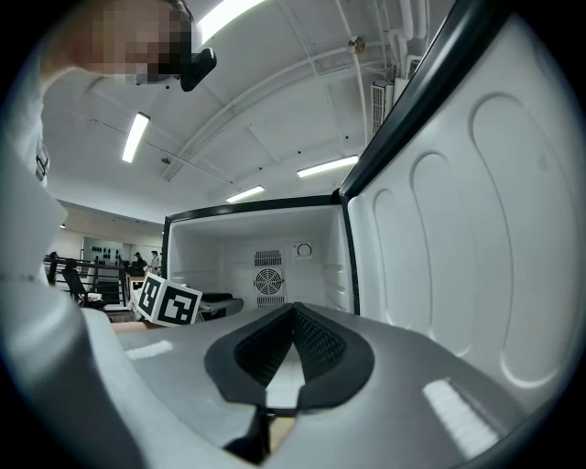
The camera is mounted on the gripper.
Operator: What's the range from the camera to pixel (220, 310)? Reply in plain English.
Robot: The range from the camera to pixel (220, 310) is 228 mm.
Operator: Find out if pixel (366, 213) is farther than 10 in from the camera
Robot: No
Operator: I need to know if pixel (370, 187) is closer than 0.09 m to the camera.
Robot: No
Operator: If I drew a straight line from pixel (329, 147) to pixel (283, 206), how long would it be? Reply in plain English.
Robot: Pixel (329, 147) and pixel (283, 206) sit about 3327 mm from each other.
